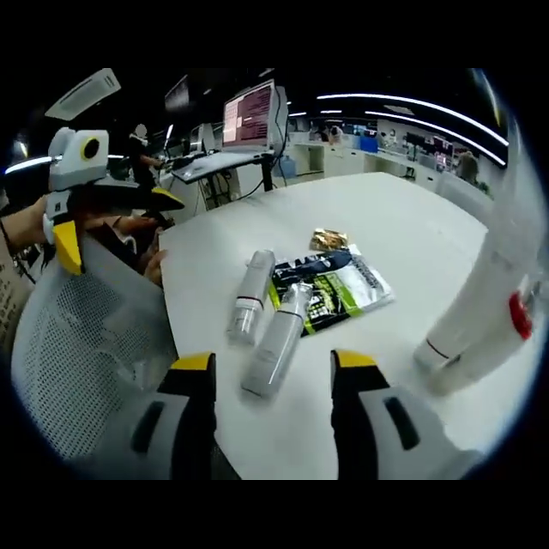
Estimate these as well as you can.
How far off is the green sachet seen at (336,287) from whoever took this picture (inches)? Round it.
9 inches
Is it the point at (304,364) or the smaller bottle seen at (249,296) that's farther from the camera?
The smaller bottle seen at (249,296)
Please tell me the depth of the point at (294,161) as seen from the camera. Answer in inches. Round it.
119 inches
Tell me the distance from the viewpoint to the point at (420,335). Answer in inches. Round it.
6 inches
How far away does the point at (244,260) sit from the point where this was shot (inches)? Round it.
11 inches
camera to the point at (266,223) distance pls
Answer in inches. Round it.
15 inches
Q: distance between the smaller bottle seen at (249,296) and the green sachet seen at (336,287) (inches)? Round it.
4 inches
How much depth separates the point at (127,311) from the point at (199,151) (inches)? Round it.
36 inches
